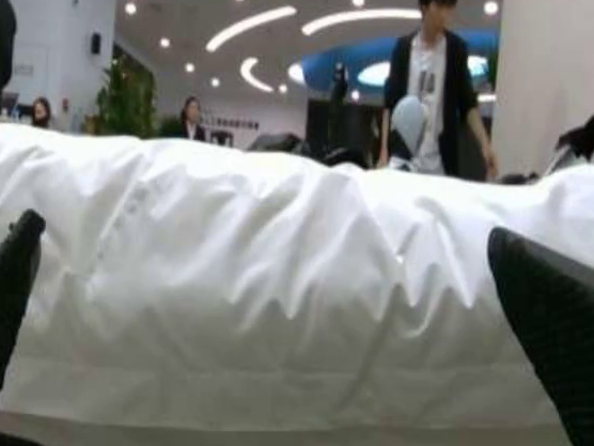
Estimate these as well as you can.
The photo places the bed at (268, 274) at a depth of 403 mm.
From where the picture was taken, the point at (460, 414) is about 401 mm away.
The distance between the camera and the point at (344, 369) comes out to 403 mm.
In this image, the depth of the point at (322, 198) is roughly 436 mm.
